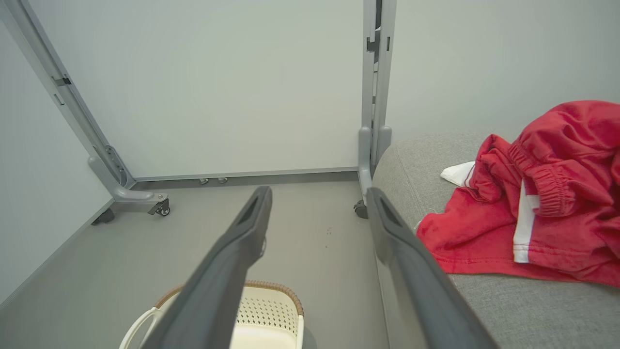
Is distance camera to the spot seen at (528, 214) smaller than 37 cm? Yes
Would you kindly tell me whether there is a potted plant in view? No, there is no potted plant in view.
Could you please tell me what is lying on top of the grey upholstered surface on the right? A crumpled red and white garment
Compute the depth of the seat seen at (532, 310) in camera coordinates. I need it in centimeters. 20.3 cm
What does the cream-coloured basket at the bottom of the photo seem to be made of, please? It seems to be made of plastic.
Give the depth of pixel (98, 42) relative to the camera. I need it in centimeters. 69.0 cm
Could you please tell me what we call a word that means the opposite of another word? A word that means the opposite of another word is called an antonym.
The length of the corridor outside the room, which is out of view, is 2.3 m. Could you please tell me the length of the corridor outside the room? 2.3 m
